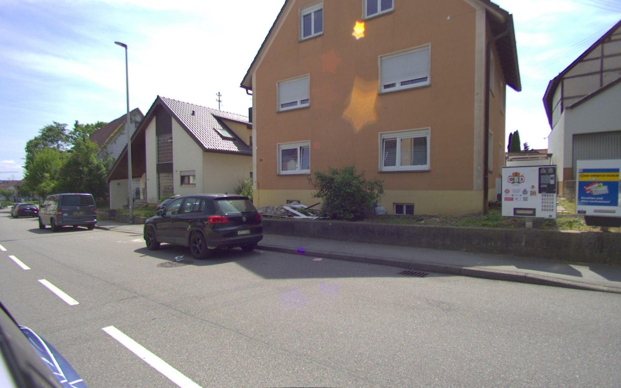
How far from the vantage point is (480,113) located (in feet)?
33.1

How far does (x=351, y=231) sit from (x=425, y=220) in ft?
6.71

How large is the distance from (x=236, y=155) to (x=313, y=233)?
531 inches

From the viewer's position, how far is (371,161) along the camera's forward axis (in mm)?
12198

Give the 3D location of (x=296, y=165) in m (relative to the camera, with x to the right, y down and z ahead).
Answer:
(-0.41, -1.19, 14.57)

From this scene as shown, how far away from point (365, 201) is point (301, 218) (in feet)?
7.46

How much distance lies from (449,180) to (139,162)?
25622 millimetres

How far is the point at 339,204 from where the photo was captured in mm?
10453

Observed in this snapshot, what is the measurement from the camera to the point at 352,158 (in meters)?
12.7

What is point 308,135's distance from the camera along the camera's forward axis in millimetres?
13868

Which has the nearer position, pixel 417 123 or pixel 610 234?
pixel 610 234

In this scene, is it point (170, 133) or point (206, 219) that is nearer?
point (206, 219)

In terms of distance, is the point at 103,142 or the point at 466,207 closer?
the point at 466,207

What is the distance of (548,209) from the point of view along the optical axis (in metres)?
6.42

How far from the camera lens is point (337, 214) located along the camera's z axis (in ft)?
35.8

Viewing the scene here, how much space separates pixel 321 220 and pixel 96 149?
30.8m

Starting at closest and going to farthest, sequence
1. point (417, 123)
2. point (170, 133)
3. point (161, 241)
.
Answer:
1. point (161, 241)
2. point (417, 123)
3. point (170, 133)

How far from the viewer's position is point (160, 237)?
9281 mm

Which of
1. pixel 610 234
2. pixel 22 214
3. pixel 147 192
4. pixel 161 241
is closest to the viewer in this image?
pixel 610 234

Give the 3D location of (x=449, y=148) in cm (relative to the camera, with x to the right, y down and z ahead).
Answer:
(472, -141, 1062)

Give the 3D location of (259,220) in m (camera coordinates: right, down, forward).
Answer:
(-1.27, 0.71, 8.80)

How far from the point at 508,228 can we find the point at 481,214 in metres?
2.94

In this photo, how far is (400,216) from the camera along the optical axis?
10635 millimetres
